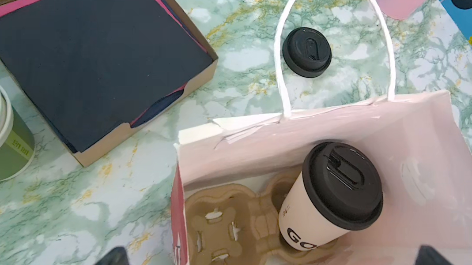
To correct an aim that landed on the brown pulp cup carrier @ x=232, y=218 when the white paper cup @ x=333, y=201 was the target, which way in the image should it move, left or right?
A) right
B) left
A)
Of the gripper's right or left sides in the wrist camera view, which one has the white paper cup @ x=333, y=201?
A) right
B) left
A)
